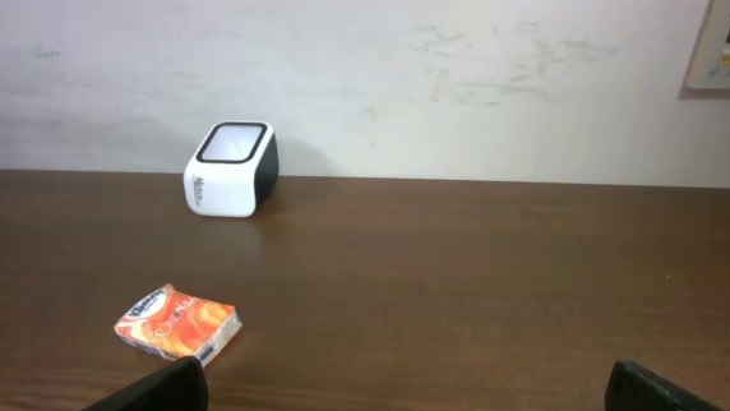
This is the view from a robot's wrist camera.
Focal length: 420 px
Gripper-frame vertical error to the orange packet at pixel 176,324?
Down: 0.124 m.
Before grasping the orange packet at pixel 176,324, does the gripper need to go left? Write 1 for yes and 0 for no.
1
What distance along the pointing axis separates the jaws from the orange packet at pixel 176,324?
About 0.179 m.
